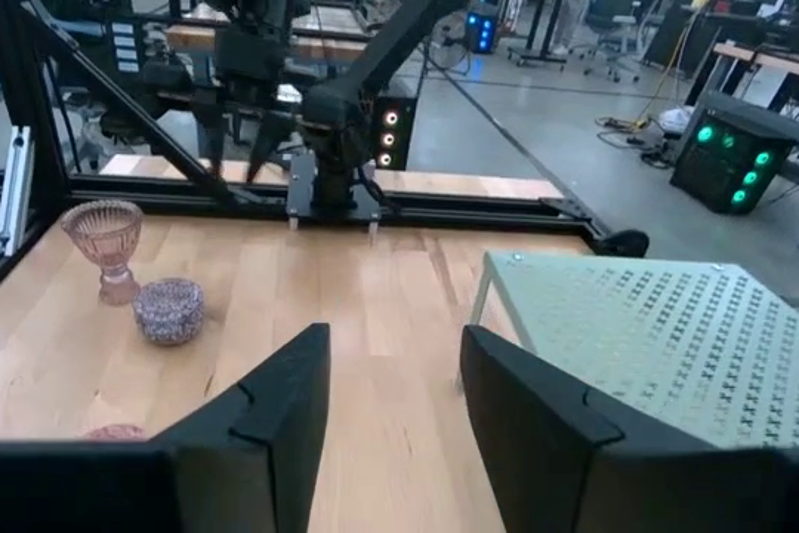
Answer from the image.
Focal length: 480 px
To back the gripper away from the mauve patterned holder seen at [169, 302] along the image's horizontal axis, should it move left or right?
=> Right
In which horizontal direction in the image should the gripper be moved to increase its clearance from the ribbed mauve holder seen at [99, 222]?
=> Right
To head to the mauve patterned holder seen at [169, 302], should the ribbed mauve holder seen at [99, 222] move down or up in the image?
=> Down
